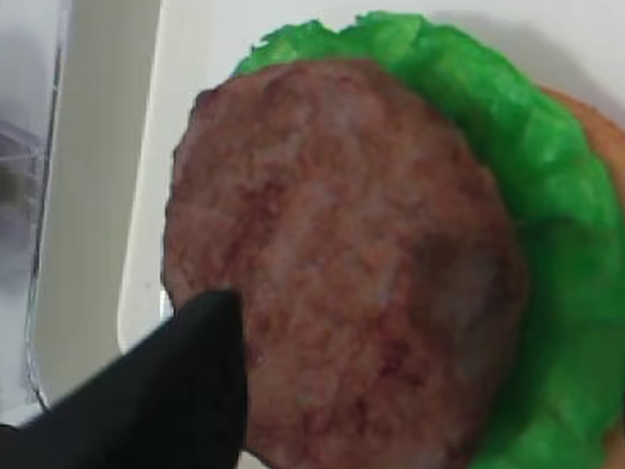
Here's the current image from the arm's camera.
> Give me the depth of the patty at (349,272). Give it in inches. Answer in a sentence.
The camera is 6.4 in from the patty at (349,272).
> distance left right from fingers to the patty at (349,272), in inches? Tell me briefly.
0.6 in to the left.
